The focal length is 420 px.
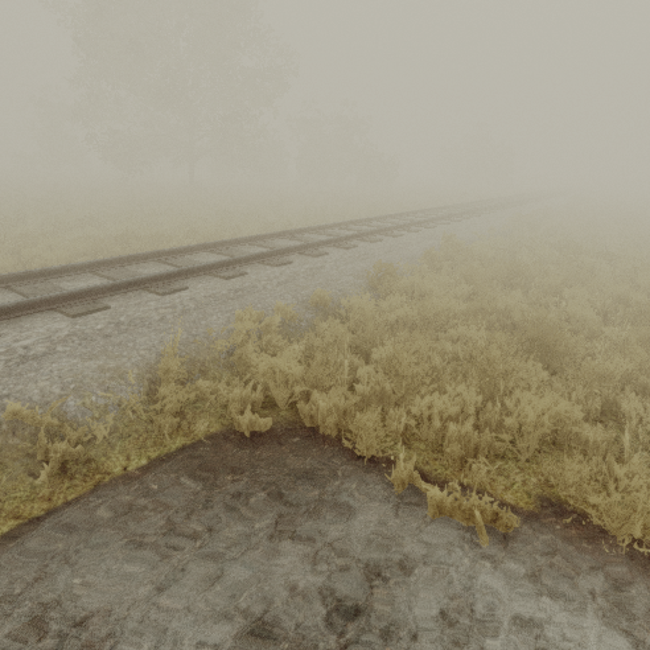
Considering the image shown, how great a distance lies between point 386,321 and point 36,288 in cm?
530

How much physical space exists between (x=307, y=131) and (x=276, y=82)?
952cm

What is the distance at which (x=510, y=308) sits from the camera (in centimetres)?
721

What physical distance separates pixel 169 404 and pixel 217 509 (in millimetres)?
1107

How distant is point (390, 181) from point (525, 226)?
71.5ft

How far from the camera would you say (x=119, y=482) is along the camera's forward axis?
4022 millimetres

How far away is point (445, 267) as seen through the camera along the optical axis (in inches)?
387

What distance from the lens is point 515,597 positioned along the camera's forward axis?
3.00m

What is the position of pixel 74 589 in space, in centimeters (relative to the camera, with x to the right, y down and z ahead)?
(-167, 177, 317)

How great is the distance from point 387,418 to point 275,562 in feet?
5.91

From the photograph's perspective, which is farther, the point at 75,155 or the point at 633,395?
the point at 75,155

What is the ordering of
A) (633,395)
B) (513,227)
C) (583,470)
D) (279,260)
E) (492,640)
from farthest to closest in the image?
1. (513,227)
2. (279,260)
3. (633,395)
4. (583,470)
5. (492,640)

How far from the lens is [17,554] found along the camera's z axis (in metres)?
3.43

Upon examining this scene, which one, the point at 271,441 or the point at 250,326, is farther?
the point at 250,326

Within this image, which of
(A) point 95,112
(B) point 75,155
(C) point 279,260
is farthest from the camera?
(B) point 75,155

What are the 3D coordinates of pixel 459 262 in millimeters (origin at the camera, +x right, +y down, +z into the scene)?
(3455, -1623, 10459)

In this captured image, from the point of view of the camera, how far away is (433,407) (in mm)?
4327

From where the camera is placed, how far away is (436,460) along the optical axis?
13.7ft

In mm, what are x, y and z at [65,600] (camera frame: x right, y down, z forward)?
(-1688, 1798, 3103)

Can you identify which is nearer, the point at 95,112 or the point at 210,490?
the point at 210,490

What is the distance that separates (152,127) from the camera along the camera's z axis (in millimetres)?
30290

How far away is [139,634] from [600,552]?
10.8ft
